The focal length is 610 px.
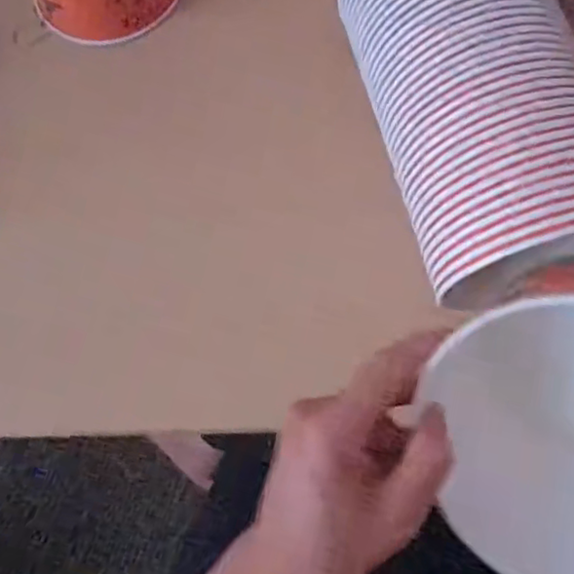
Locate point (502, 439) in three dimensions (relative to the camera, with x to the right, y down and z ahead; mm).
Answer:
(159, 110, 472)

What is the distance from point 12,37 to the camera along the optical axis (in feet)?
1.999

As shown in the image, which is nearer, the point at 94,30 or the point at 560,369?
the point at 560,369

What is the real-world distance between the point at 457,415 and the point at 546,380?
71 mm

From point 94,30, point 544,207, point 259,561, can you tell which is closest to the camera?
point 259,561

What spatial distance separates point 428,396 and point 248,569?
0.703 feet

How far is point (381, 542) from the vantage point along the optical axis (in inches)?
12.57

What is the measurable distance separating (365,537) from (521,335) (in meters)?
0.237

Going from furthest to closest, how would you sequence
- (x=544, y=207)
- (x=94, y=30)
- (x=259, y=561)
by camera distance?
(x=94, y=30) → (x=544, y=207) → (x=259, y=561)

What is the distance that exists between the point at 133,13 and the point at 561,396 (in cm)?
52.1

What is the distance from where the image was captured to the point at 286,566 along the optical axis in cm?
31.9

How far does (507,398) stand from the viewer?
1.580 ft

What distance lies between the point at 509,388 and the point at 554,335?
53 mm

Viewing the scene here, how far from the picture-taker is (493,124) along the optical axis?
1.538ft

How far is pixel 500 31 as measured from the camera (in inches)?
17.76

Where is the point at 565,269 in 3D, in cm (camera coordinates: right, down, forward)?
(20.5, -1.5, 45.8)

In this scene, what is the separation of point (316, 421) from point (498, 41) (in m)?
0.321

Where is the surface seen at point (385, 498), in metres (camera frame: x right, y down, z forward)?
(0.049, 0.104, 0.320)

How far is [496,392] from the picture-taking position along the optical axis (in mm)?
485

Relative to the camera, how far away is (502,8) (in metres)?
0.447

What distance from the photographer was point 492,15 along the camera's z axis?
44.9cm

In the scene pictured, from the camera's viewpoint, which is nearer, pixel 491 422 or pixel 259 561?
pixel 259 561
